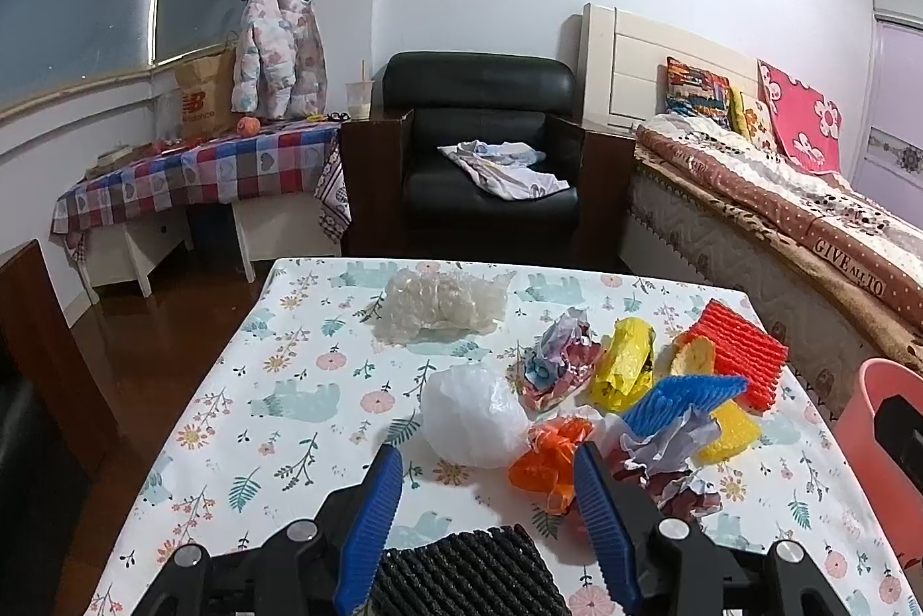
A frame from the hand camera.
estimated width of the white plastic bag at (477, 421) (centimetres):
5.6
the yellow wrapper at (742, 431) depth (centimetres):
24.3
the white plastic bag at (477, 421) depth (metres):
0.207
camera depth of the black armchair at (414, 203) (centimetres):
113.9
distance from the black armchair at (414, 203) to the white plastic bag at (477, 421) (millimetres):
1065
